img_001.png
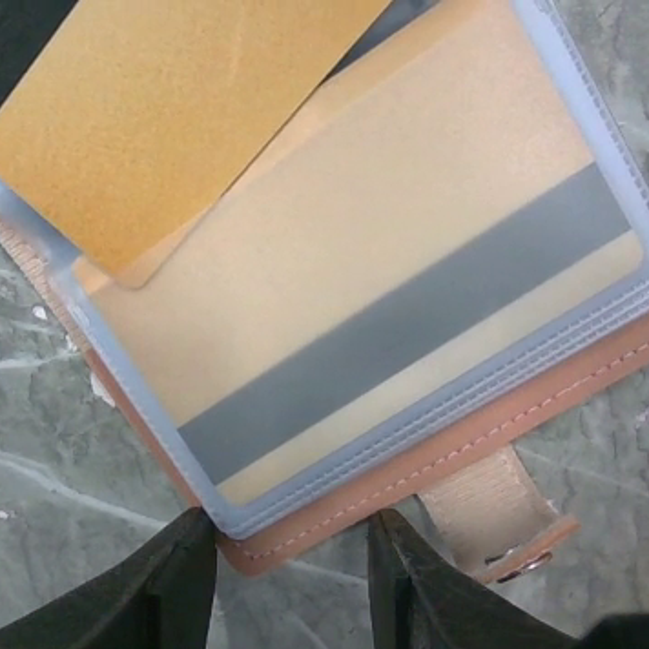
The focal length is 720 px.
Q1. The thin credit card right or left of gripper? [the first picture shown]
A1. left

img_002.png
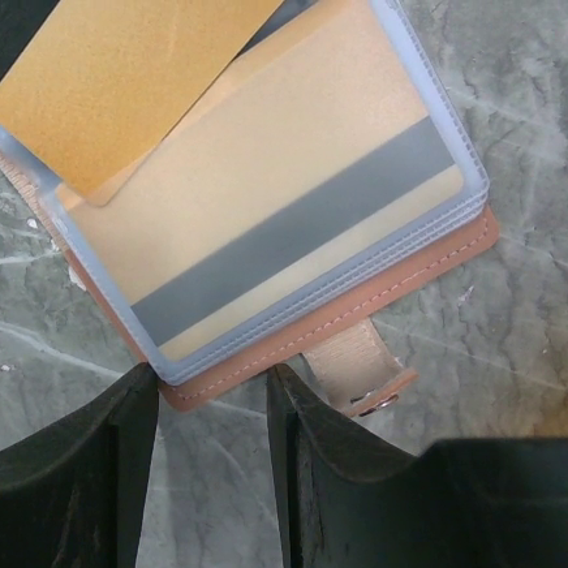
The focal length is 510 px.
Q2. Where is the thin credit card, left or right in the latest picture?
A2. left

